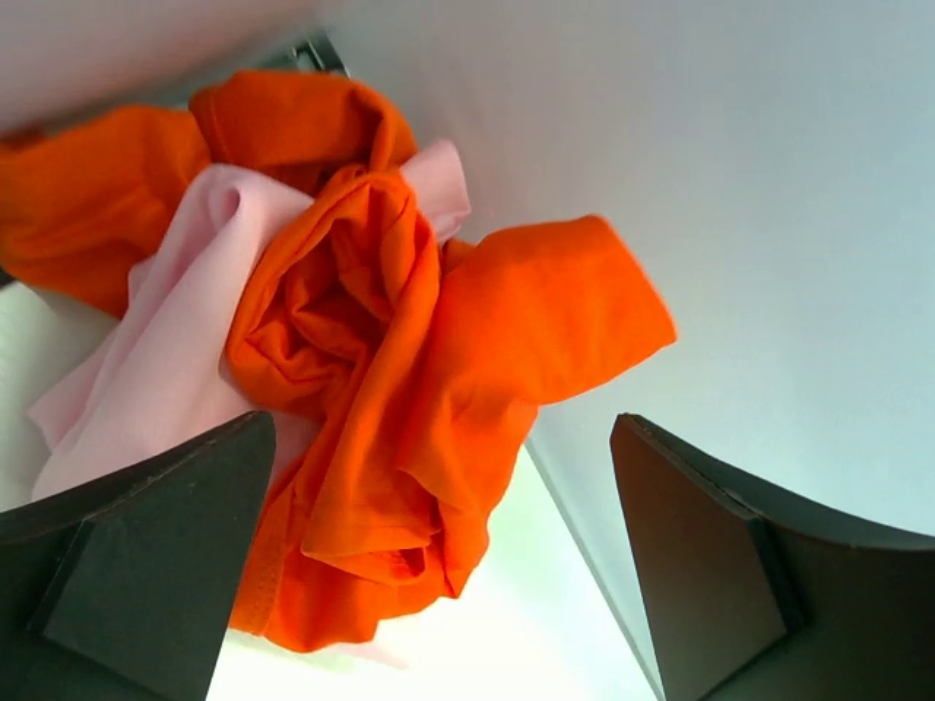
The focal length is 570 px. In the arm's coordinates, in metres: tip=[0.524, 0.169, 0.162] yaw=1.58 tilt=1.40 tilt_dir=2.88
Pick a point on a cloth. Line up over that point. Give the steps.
Cloth: pixel (154, 387)
Spot straight below the gripper: (145, 470)
Error right in the picture ≈ -0.024 m
Error up in the picture ≈ 0.020 m
Picture right, in the arm's axes = (cos(yaw), sin(yaw)) = (cos(1.58), sin(1.58)) = (-0.009, 1.000)
Picture up, in the arm's axes = (-sin(yaw), cos(yaw)) = (-1.000, -0.009)
Move = error right × picture right + error up × picture up = -0.024 × (-0.009, 1.000) + 0.020 × (-1.000, -0.009) = (-0.020, -0.024) m
New position = tip + move = (0.524, 0.169) + (-0.020, -0.024) = (0.504, 0.145) m
Length of the move = √((-0.020)² + (-0.024)²) = 0.031 m
Lined up before the move (within 0.02 m)? 0.031 ≥ 0.02, so no
